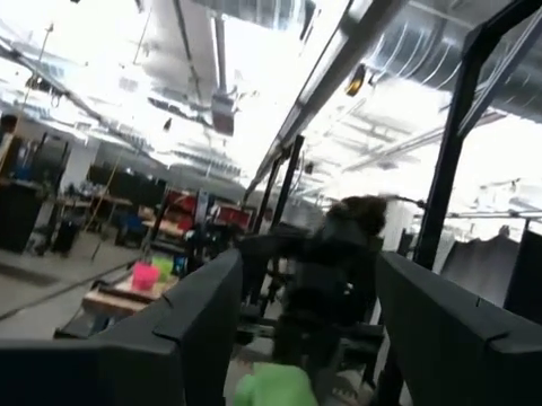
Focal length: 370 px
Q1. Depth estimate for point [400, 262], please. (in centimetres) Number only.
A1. 9

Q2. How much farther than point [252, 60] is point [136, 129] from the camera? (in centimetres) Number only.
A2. 178

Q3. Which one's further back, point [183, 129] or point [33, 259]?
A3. point [183, 129]

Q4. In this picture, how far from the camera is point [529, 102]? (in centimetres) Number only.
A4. 241

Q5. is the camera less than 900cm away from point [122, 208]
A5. Yes

